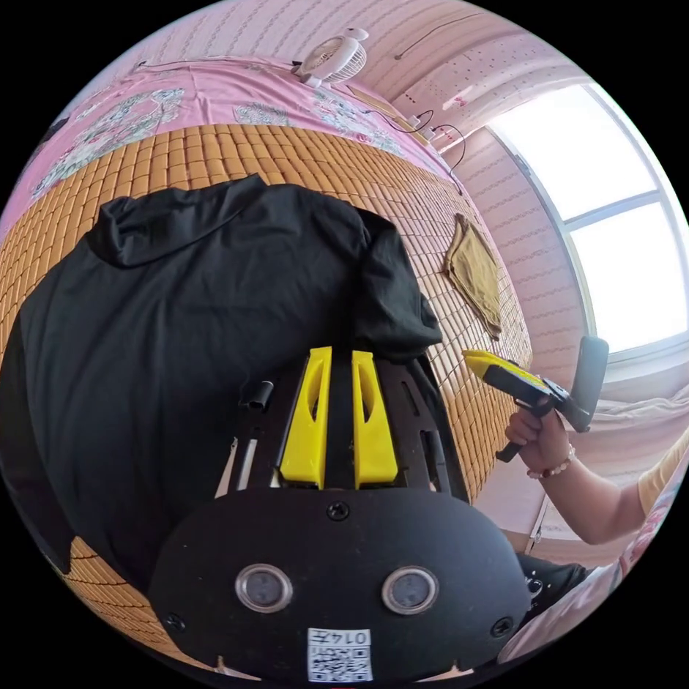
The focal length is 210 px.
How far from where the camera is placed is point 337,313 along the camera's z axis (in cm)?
20.2

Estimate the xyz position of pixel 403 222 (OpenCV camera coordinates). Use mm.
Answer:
(100, -210, 311)

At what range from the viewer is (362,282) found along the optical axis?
0.207 metres

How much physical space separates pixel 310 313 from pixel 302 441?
5.32 inches

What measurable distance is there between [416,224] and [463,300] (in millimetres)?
172

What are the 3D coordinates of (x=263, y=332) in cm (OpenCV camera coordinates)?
(-6.7, -1.0, 16.2)

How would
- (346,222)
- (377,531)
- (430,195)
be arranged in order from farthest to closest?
(430,195) → (346,222) → (377,531)

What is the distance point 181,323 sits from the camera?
129 millimetres

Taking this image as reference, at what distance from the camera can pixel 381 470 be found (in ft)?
0.197

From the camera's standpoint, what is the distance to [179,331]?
12.7 cm

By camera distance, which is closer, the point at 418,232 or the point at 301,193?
the point at 301,193

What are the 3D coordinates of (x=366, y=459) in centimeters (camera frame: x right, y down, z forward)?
(0.7, 3.9, 6.4)

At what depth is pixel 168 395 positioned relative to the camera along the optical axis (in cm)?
11.4

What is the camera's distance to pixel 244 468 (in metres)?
0.058

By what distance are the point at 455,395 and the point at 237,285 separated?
0.313m

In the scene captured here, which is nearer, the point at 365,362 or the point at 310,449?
the point at 310,449

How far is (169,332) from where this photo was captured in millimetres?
122

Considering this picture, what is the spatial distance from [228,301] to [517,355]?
759 mm

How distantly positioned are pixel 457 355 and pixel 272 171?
37.6 centimetres

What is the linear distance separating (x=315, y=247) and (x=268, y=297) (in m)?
0.079

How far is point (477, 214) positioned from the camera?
0.637 meters

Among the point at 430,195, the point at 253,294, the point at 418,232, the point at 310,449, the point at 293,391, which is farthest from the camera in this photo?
the point at 430,195
